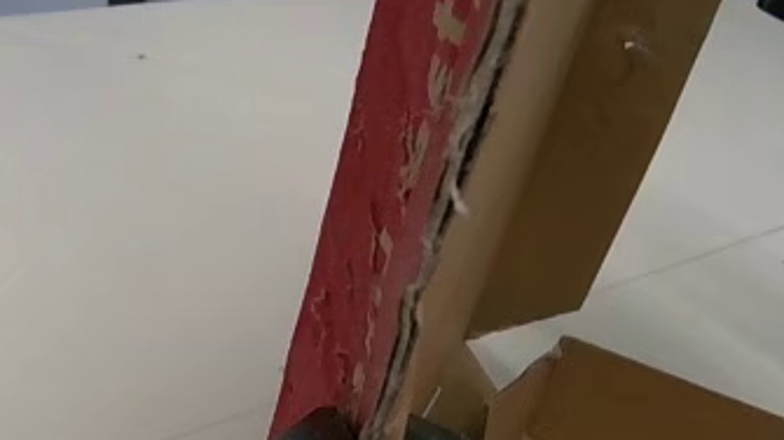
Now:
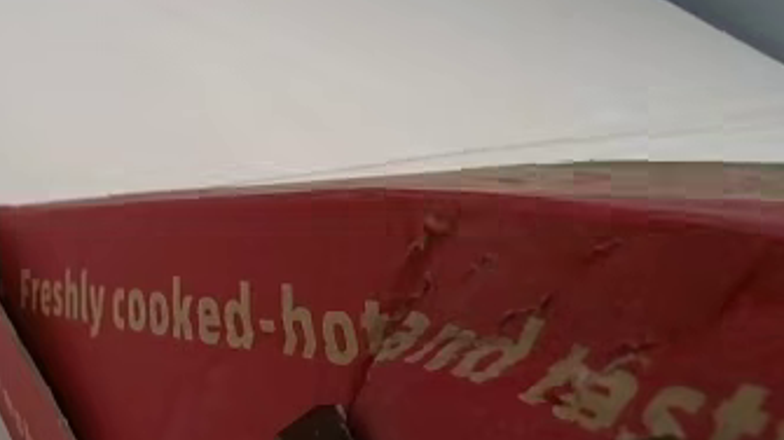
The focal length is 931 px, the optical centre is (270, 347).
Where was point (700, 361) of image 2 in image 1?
moved
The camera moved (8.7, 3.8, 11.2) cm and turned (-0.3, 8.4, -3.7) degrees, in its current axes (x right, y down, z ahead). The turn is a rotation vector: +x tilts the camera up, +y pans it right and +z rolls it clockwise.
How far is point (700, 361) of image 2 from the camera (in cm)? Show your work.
In image 1: it moved, so can't triangulate
Estimated depth ≈ 6.1 cm
